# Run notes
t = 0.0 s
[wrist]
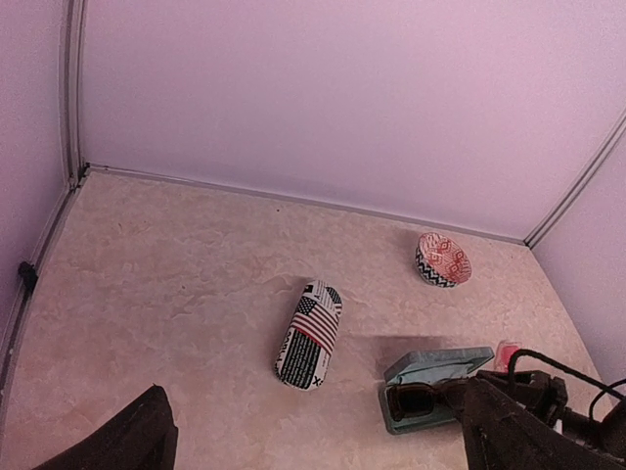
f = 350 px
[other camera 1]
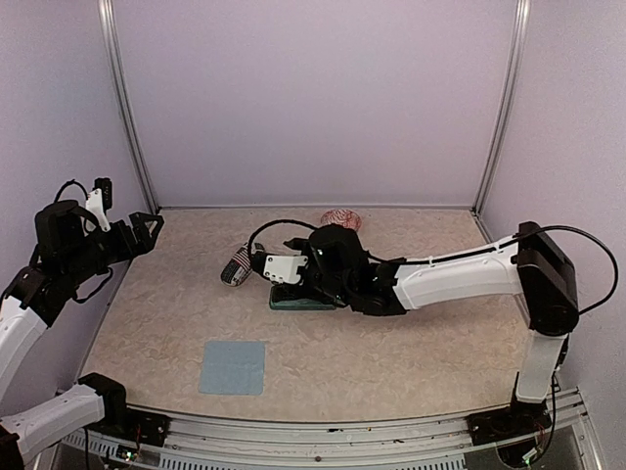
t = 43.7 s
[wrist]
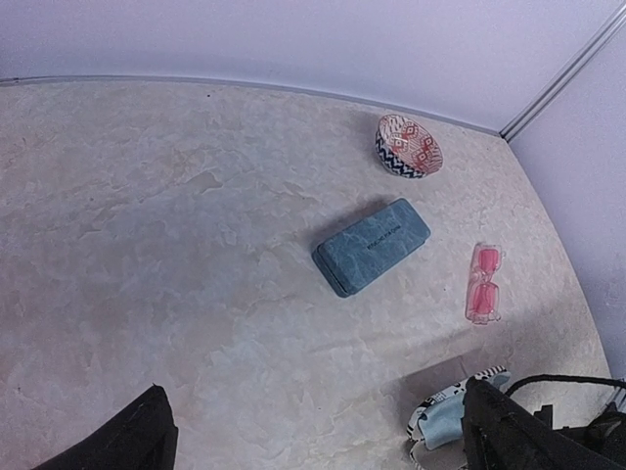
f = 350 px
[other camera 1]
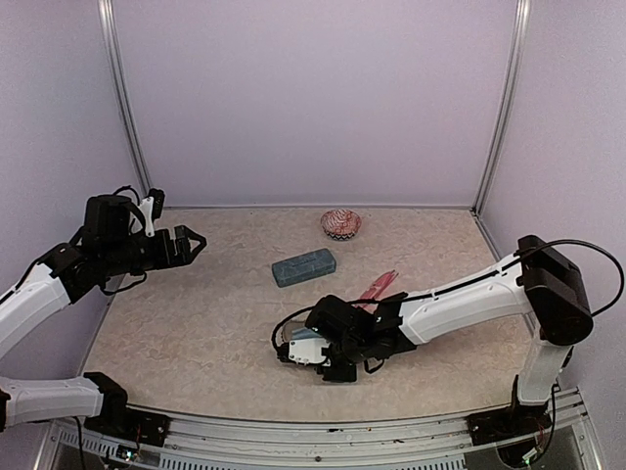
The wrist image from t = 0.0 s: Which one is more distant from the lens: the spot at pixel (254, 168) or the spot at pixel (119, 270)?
Out of the spot at pixel (254, 168) and the spot at pixel (119, 270), the one further from the camera is the spot at pixel (254, 168).
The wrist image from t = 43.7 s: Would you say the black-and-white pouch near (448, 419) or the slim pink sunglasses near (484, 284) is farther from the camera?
Of the black-and-white pouch near (448, 419) and the slim pink sunglasses near (484, 284), the more distant from the viewpoint is the slim pink sunglasses.
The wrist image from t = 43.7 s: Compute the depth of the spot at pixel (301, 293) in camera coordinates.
Looking through the camera, the spot at pixel (301, 293) is about 14.5 inches away.
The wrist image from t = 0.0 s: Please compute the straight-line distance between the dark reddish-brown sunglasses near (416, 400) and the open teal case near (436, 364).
Measured in 3D, the distance from the dark reddish-brown sunglasses near (416, 400) to the open teal case near (436, 364) is 2.2 inches.
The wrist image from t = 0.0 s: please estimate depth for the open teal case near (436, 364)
The camera sees the open teal case near (436, 364) at a depth of 15.4 inches.
